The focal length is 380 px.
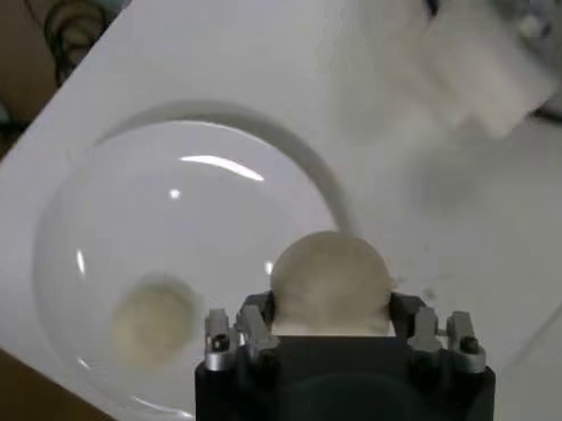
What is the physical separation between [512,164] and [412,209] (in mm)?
139

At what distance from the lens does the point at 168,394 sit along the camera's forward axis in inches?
18.58

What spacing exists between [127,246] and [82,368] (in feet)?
0.530

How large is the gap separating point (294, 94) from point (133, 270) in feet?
0.893

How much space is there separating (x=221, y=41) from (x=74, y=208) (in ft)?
0.795

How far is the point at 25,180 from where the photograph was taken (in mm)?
429

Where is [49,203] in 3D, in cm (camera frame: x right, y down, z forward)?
(-24.9, -0.8, 42.7)

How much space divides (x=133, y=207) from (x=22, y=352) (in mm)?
221

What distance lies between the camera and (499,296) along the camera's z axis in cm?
47.5

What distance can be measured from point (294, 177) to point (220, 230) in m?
0.105

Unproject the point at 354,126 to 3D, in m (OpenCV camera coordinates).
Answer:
(0.085, -0.097, 0.427)

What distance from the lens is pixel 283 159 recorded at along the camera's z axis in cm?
42.2

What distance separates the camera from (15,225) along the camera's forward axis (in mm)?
437

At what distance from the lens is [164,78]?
0.412m

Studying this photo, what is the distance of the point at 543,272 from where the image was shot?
0.470 metres

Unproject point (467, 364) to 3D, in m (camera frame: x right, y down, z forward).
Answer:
(0.072, 0.060, 0.138)

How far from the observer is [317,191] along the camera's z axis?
0.437m

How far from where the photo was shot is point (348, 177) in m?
0.439
